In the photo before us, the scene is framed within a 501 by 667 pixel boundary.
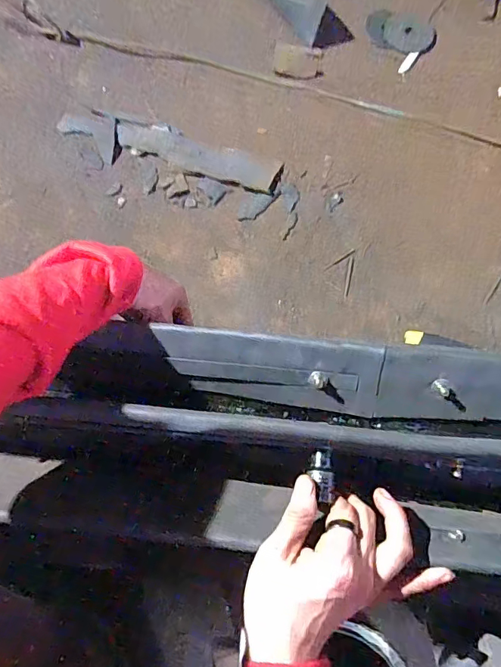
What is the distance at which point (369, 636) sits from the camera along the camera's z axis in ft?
1.408

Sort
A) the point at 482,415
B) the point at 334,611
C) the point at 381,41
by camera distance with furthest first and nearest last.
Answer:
the point at 381,41 > the point at 482,415 > the point at 334,611

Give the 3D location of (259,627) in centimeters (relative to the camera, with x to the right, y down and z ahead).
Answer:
(0.6, 19.3, 30.0)

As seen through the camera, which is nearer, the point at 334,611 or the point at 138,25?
the point at 334,611

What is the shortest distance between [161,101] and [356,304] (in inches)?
18.67

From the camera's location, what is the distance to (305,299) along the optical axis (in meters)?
0.705

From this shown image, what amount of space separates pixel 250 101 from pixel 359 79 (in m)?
0.189

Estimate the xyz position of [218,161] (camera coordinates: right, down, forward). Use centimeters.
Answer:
(-5.3, -28.2, 75.1)

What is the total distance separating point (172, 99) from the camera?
0.780m

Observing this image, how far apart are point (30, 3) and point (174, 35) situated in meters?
0.245

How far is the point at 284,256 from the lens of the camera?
0.719m

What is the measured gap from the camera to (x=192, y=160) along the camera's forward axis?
2.470 ft

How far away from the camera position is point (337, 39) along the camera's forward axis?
0.794 meters

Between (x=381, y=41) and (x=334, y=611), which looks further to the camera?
(x=381, y=41)

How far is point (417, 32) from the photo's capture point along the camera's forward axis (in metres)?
0.795

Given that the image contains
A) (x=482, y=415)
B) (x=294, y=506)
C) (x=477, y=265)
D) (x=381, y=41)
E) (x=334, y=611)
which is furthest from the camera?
(x=381, y=41)

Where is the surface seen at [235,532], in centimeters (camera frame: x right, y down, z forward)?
(-1.1, 14.9, 34.2)

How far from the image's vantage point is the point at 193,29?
818 mm

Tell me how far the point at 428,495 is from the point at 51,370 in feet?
1.056

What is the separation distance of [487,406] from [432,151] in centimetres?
52.5

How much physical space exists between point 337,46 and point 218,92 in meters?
0.220

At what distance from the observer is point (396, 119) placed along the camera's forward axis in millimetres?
769

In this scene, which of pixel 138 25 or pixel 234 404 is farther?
pixel 138 25
